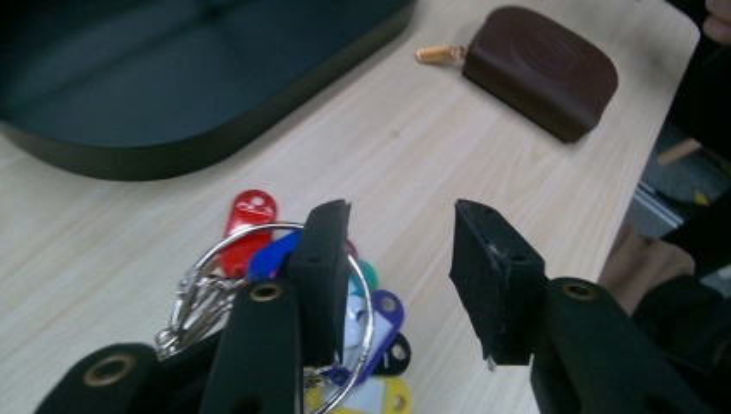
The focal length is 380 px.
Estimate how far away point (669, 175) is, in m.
1.310
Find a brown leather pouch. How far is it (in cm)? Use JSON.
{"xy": [531, 62], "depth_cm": 25.9}
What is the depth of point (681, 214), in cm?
123.4
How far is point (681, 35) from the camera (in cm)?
39.2
